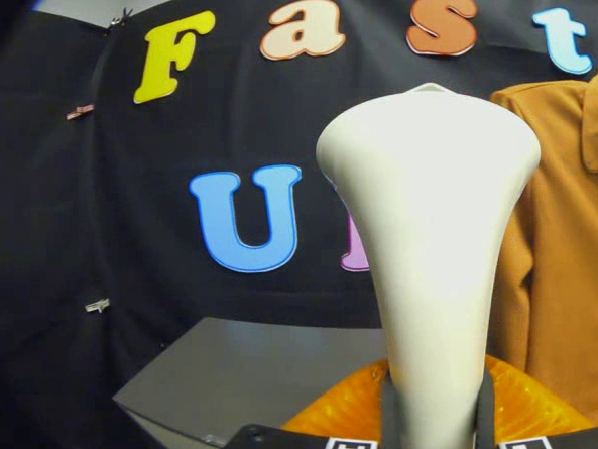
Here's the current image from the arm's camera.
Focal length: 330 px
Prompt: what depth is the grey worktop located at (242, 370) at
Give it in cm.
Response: 44.8 centimeters, roughly.

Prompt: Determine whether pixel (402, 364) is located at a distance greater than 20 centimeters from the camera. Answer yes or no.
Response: No.

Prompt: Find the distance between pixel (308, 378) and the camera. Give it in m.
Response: About 0.409 meters.

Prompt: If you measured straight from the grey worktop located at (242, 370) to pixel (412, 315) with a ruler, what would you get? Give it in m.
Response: About 0.427 meters apart.

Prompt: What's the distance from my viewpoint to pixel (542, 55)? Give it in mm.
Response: Close to 657 millimeters.

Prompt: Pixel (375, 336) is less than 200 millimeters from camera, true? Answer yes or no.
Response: No.

